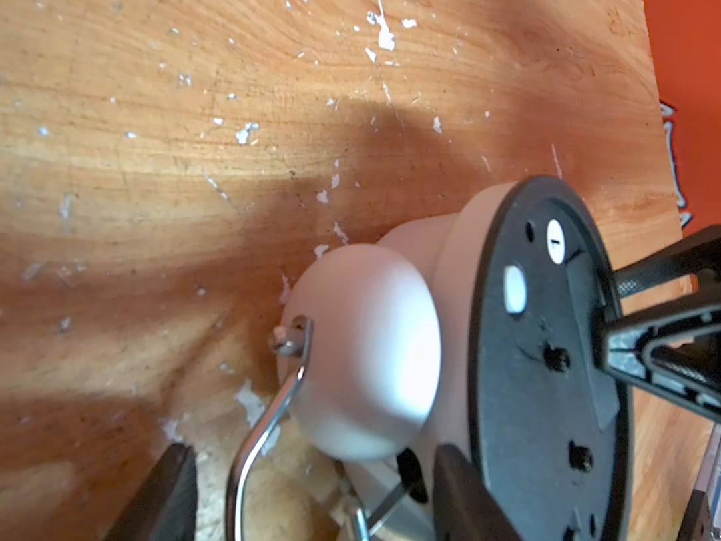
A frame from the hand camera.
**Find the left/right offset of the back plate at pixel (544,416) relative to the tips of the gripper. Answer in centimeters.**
right by 5.5 cm

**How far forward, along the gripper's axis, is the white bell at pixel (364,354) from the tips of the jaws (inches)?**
0.4 in

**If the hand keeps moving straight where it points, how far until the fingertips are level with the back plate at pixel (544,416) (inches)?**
0.7 in

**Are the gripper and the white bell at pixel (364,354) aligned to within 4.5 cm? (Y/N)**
Y

